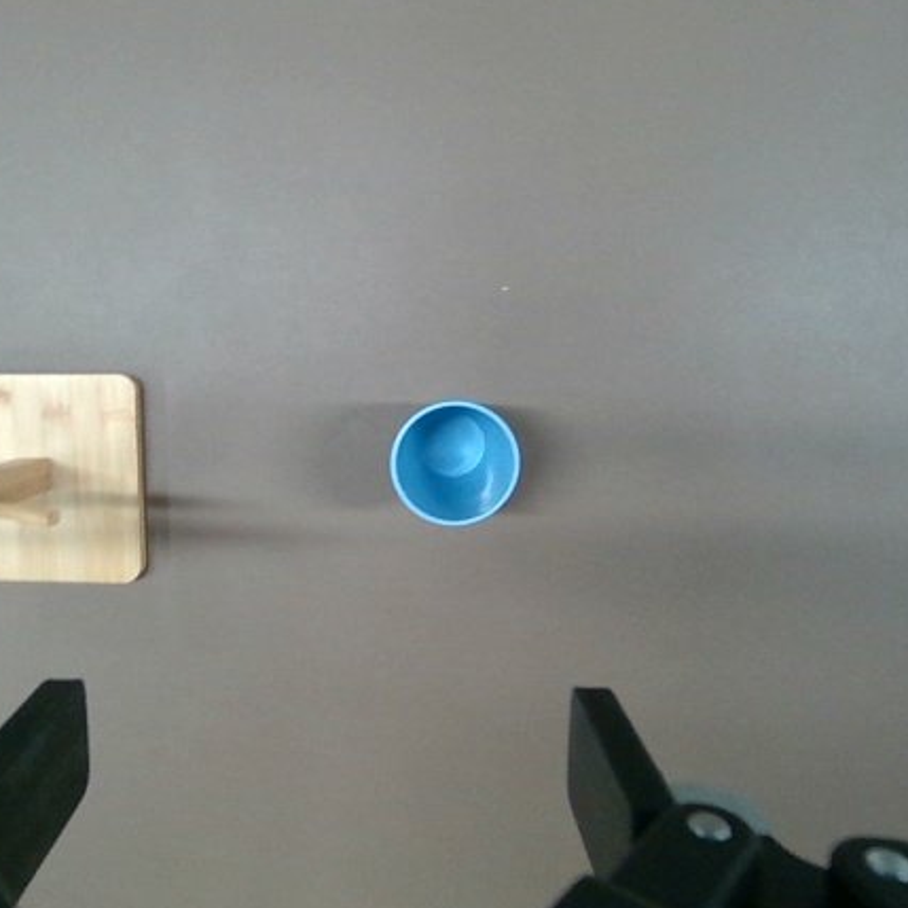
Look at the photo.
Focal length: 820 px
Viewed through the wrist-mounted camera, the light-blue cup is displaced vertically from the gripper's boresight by 0.1 inches up.
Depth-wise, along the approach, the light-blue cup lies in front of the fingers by 17.5 inches.
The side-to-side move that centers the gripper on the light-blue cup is 2.5 inches to the right.
